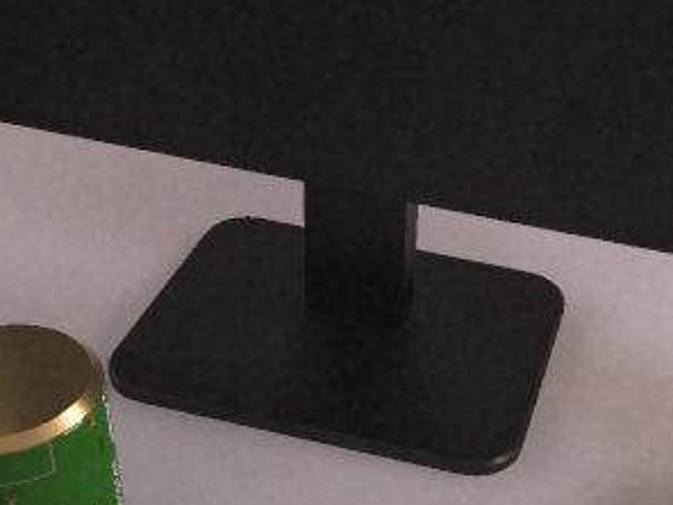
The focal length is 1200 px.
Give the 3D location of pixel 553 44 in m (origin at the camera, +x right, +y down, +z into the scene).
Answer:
(0.095, -0.092, 0.527)

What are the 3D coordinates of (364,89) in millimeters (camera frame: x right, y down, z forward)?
(14, -76, 572)

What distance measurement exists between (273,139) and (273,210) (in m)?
0.171

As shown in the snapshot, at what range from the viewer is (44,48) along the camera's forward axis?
2.035ft

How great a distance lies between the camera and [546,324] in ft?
2.171

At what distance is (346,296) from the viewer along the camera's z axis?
2.156ft

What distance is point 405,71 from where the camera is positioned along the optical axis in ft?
1.835

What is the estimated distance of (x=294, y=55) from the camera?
1.885 ft

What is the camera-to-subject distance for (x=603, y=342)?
0.664 m

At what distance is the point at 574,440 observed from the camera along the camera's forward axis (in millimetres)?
599

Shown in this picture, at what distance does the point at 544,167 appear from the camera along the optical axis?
562 mm

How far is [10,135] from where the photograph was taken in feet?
2.767

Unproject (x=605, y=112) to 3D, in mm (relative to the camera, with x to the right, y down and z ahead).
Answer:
(121, -64, 536)
